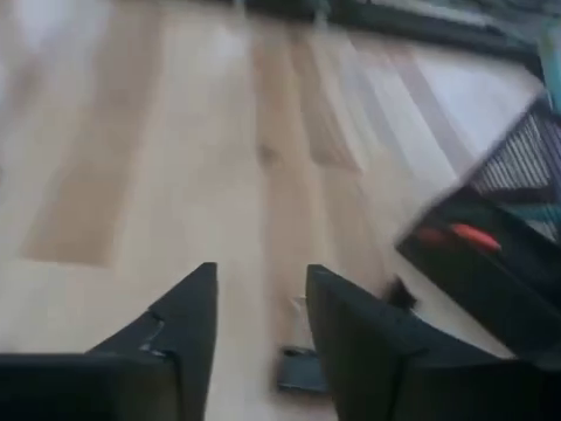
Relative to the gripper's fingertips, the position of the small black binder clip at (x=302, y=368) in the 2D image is lower.
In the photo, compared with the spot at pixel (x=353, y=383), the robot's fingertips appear higher.
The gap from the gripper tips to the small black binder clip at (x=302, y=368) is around 92 mm.
